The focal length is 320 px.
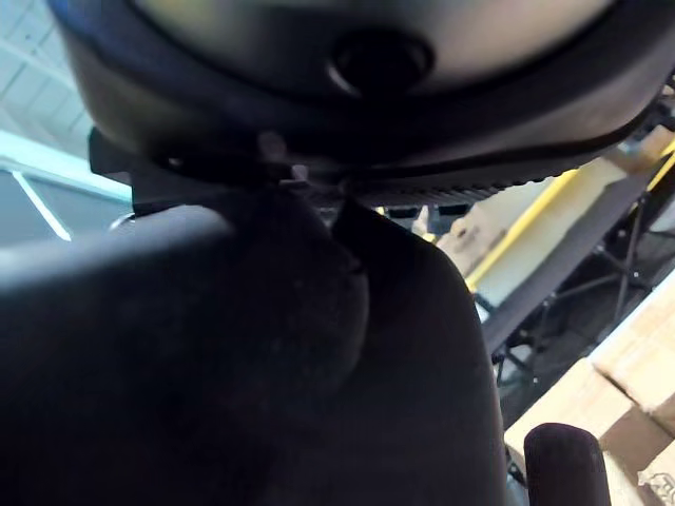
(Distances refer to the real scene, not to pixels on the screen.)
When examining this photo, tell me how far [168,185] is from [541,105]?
6.8 cm

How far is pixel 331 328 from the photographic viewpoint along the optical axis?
65 millimetres

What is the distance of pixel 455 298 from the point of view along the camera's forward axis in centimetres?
6.7

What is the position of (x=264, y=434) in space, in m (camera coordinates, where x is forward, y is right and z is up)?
(0.060, -0.015, -0.033)

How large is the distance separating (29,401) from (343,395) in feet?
0.149

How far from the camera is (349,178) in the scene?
64 millimetres

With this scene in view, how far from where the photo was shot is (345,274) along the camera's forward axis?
0.214ft

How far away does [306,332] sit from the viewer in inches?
2.51

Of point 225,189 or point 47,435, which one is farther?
point 225,189

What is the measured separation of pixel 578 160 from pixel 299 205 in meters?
0.056

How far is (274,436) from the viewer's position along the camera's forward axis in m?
0.061

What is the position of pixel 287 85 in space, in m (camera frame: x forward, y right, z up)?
(0.048, -0.009, 0.026)

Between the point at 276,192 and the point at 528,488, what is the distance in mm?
109

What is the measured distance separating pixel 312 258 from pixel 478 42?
4.5 centimetres

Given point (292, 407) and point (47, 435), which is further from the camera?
point (292, 407)

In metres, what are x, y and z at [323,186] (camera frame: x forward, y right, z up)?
(0.066, -0.004, 0.015)

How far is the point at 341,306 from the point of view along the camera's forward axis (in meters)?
0.064

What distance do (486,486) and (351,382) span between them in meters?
0.034

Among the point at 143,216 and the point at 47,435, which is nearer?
the point at 47,435

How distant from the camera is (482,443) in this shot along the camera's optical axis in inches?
2.50

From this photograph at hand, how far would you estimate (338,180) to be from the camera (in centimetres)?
6.4
